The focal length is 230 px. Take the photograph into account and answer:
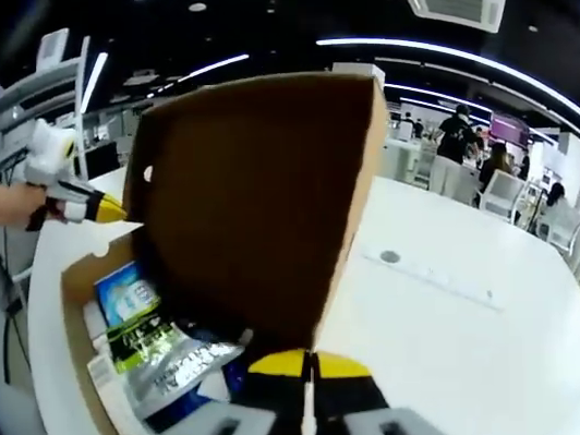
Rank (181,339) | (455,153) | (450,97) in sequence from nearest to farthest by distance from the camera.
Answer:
(181,339), (455,153), (450,97)

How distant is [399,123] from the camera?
4.43m

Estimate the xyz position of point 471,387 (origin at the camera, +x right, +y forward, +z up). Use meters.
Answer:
(0.205, 0.142, -0.188)

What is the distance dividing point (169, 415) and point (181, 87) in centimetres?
706.2

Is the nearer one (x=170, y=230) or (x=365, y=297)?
(x=170, y=230)

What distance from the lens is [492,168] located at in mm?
1689

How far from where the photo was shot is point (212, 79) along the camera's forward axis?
17.285ft

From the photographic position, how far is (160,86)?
497.7 cm

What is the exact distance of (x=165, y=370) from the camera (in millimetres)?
126

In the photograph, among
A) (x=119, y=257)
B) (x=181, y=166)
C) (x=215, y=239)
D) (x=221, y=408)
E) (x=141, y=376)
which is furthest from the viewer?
(x=119, y=257)

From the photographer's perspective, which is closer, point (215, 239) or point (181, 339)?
point (181, 339)

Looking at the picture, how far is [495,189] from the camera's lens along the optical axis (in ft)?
5.33

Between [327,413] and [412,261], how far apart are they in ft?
1.28

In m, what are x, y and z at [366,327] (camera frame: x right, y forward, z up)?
(0.093, 0.246, -0.134)

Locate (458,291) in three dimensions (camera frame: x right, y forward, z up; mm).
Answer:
(282, 294, -118)

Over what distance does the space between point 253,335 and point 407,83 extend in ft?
22.34

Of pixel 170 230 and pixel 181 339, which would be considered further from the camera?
pixel 170 230

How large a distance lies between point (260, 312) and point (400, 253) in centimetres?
32.0

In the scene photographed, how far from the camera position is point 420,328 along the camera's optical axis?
0.24m

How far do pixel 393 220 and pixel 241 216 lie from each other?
17.77 inches

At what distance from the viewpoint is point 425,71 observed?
155.10 inches

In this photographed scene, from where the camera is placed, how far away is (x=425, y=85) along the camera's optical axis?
15.219ft

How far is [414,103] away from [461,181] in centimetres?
452.6
